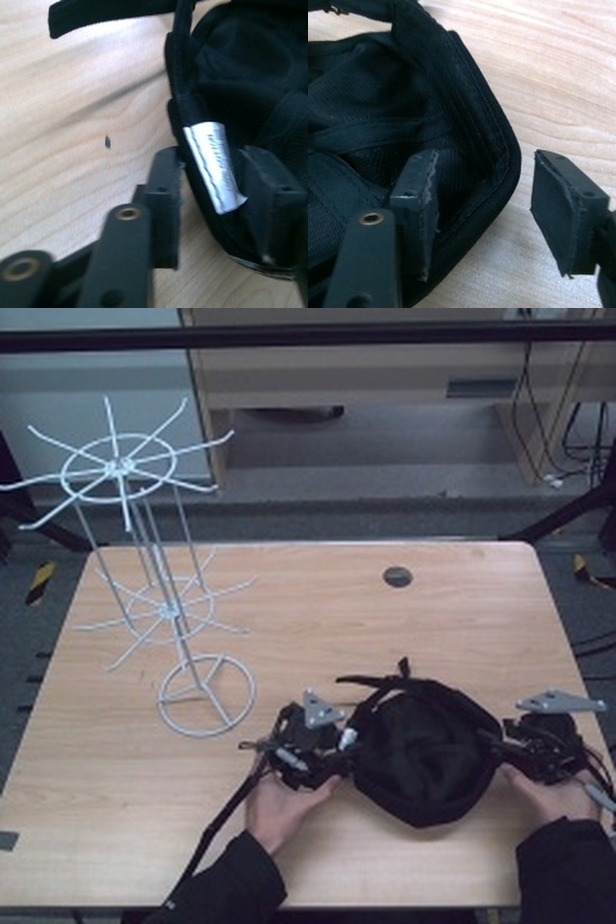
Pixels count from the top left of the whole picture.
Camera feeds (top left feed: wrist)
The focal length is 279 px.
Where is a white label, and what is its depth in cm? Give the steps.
Pixel: (215, 169)
Endpoints: (201, 121), (231, 210)
Apparent span = sqrt((231 - 201)**2 + (210 - 121)**2) = 94 px
Actual span ~ 3.2 cm
Distance = focal length * actual span / apparent span = 279 * 3.2 / 94 = 9.5 cm
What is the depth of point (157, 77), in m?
0.174
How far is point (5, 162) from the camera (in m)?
0.136
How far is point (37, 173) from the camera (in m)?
0.135
